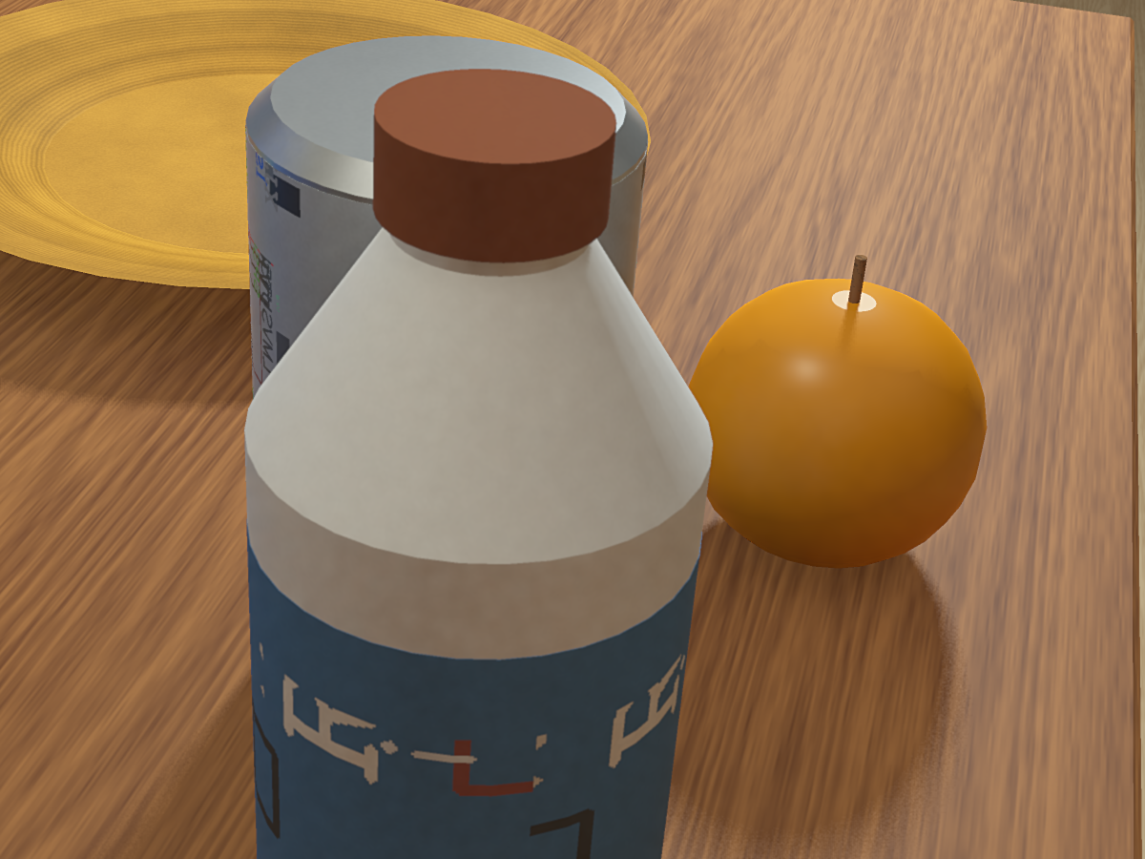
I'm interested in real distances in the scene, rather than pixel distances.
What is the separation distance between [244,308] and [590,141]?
0.28m

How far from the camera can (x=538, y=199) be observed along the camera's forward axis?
0.728 feet

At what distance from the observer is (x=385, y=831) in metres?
0.25

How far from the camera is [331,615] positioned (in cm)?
23.9

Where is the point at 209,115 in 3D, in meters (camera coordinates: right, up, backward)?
(-0.115, 0.099, -0.590)

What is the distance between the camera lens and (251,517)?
25.0 cm

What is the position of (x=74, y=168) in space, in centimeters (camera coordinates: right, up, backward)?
(-14.7, 7.7, -55.0)

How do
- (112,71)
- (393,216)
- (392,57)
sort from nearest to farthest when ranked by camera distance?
(393,216) → (392,57) → (112,71)

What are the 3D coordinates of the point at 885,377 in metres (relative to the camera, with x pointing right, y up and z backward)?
(0.063, 0.010, -0.376)

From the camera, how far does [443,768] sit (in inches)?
9.66

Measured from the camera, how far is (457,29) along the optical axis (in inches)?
25.06

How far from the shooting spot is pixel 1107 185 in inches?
23.63

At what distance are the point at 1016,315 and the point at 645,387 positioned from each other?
0.993 ft

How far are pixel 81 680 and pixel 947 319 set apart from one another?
262 millimetres

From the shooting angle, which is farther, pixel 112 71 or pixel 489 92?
pixel 112 71

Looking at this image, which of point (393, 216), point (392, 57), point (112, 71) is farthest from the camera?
point (112, 71)

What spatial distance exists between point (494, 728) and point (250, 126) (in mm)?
113

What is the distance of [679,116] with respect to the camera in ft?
2.05

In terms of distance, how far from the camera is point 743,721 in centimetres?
36.5

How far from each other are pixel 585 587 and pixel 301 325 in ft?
0.29

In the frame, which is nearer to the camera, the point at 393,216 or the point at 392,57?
the point at 393,216

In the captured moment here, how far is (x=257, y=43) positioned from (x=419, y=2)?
0.06 meters
